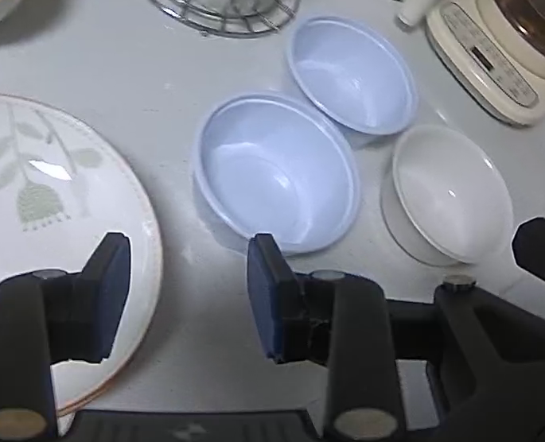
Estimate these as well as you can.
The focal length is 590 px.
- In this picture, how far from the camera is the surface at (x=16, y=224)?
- about 32.9 cm
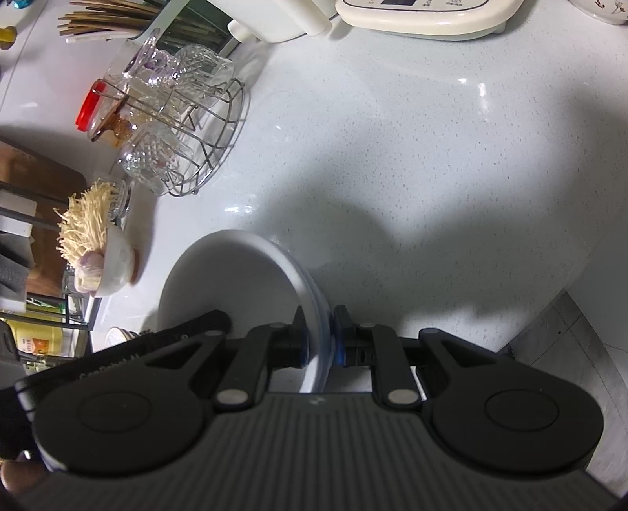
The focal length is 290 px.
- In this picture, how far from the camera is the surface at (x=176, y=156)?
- about 27.5 cm
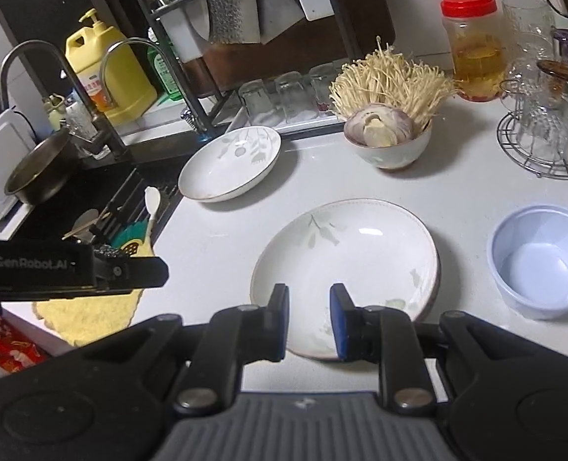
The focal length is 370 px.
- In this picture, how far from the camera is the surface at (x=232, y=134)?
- about 64.5 cm
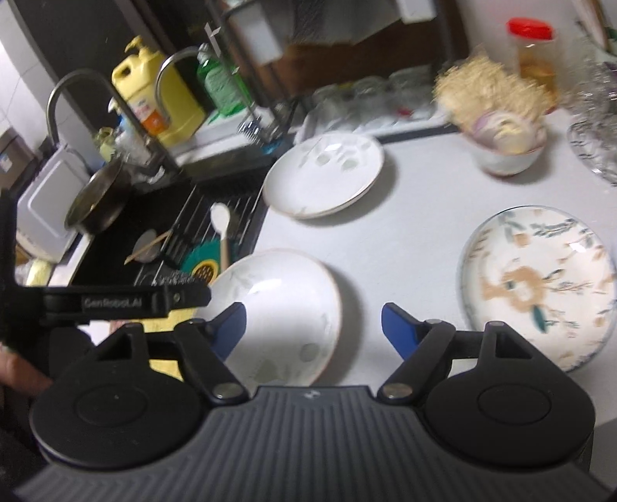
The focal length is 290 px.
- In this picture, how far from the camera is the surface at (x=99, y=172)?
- about 77.6 cm
